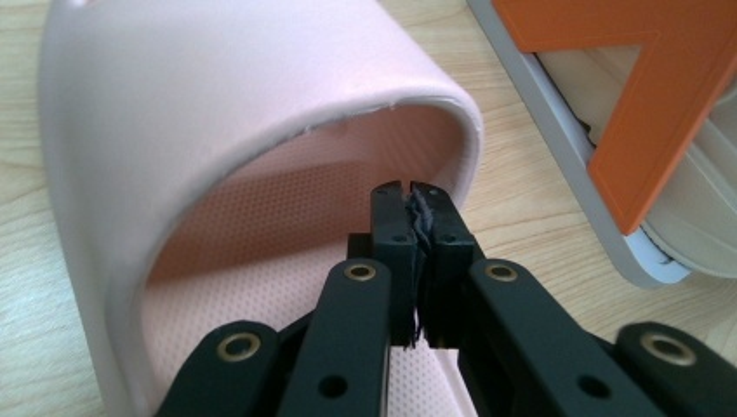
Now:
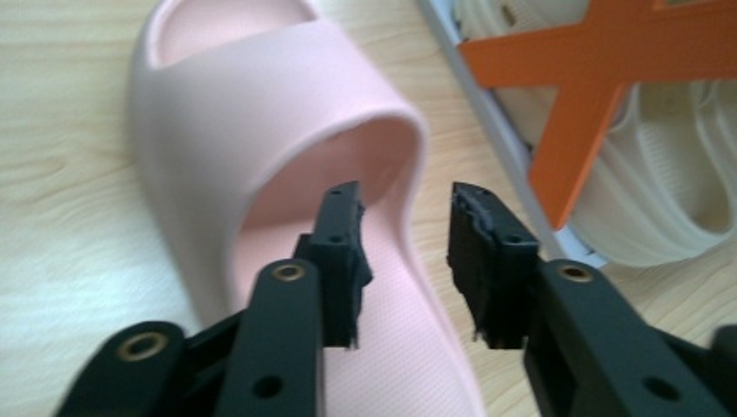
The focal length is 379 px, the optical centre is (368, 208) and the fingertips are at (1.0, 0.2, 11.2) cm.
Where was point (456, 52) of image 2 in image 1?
[489, 6]
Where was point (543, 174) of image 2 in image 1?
[609, 163]
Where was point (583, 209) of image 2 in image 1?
[665, 207]
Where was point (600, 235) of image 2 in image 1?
[683, 239]
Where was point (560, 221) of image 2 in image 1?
[634, 223]
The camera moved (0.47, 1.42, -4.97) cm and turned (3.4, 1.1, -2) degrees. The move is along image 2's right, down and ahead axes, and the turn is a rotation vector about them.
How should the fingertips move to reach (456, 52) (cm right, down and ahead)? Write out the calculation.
In image 1: (489, 6)
Lens distortion: small
With the camera's turn undone = (489, 6) rotated by (-3.4, -1.1, 2) degrees = (484, 39)
Disparity in x = 484 − 456 = 28 px
Pixels from centre = 484 − 368 = 116 px
Depth = (focal length × move right − pixels from centre × move ahead) / disparity = (379 × 0.47 − 116 × (-4.97)) / 28 = (178.13 − (-576.52)) / 28 = 754.65 / 28 = 27.0 cm
Right of the camera = (x − centre x) × depth / focal length = (456 − 368) × 27.0 / 379 = 6.3 cm
Down from the camera = (y − centre y) × depth / focal length = (52 − 208) × 27.0 / 379 = -11.1 cm
Offset = (right, down, depth) − fingertips = (6.3, -11.1, 27.0) − (1.0, 0.2, 11.2) = (5.3, -11.3, 15.8) cm
Would the fingertips close on that exact spot? no
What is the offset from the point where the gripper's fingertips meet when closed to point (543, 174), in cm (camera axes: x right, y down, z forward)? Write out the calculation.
In image 1: (609, 163)
Lens distortion: small
With the camera's turn undone = (609, 163) rotated by (-3.4, -1.1, 2) degrees = (599, 194)
Disparity in x = 599 − 543 = 56 px
Pixels from centre = 599 − 368 = 231 px
Depth = (focal length × move right − pixels from centre × move ahead) / disparity = (379 × 0.47 − 231 × (-4.97)) / 56 = (178.13 − (-1148.07)) / 56 = 1326.2 / 56 = 23.7 cm
Right of the camera = (x − centre x) × depth / focal length = (543 − 368) × 23.7 / 379 = 10.9 cm
Down from the camera = (y − centre y) × depth / focal length = (174 − 208) × 23.7 / 379 = -2.1 cm
Offset = (right, down, depth) − fingertips = (10.9, -2.1, 23.7) − (1.0, 0.2, 11.2) = (9.9, -2.3, 12.5) cm
Would the fingertips close on that exact spot? no
